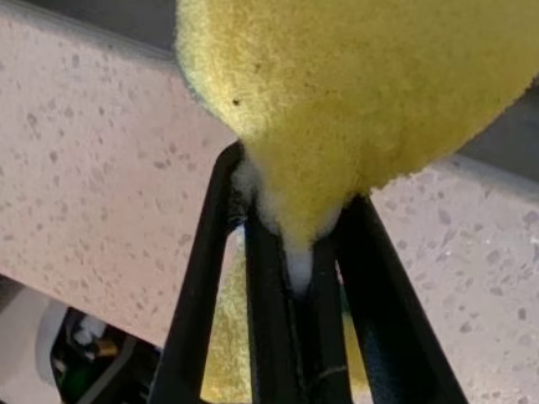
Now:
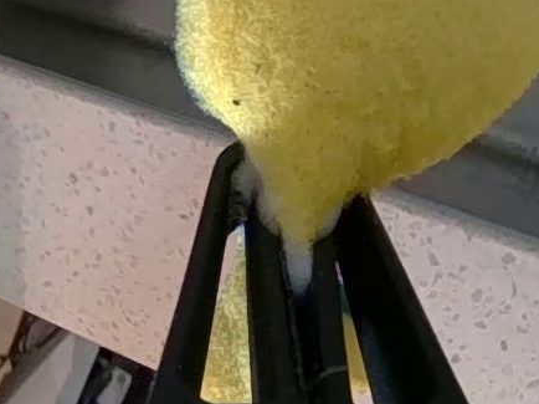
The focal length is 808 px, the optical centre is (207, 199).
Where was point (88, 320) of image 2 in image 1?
[55, 278]
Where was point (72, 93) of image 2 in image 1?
[29, 22]
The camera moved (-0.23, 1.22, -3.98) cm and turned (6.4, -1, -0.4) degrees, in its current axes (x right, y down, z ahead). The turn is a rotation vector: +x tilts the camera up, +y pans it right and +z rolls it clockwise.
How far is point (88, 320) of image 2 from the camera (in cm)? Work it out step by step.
Same point in image 1: (55, 278)
Lens distortion: small
Corrected for the turn = (55, 278) rotated by (-6.4, 1, 0.4) degrees = (66, 369)
Shift in y = 369 - 320 = 49 px
Pixels from centre = 369 - 199 = 170 px
Depth = (focal length * move down - pixels from centre * move ahead) / shift = (808 * 1.22 - 170 * (-3.98)) / 49 = (985.76 - (-676.6)) / 49 = 1662.36 / 49 = 33.9 cm
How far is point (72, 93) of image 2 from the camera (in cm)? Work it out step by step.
Same point in image 1: (29, 22)
Lens distortion: small
Corrected for the turn = (29, 22) rotated by (-6.4, 1, 0.4) degrees = (48, 114)
Shift in x = 48 - 72 = -24 px
Pixels from centre = 48 - 207 = -159 px
Depth = (focal length * move right - pixels from centre * move ahead) / shift = (808 * (-0.23) - (-159) * (-3.98)) / (-24) = (-185.84 - 632.82) / (-24) = -818.66 / (-24) = 34.1 cm
